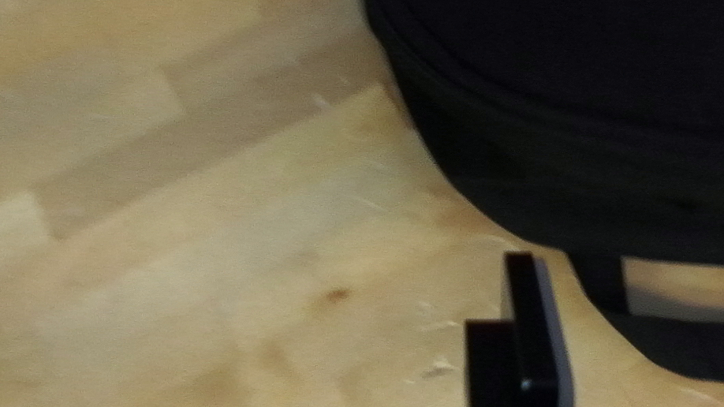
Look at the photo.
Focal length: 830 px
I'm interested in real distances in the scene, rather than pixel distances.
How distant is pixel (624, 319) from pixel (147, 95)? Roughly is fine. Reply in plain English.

Roughly 237 mm in a straight line.

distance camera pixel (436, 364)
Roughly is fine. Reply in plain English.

Approximately 350 mm.

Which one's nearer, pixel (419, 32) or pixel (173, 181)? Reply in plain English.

Pixel (419, 32) is nearer the lens.

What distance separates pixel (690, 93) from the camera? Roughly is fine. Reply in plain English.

About 270 mm from the camera.

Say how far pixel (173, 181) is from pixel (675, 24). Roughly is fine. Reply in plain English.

Looks like 225 mm.

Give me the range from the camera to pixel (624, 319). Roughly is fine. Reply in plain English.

Close to 338 mm.

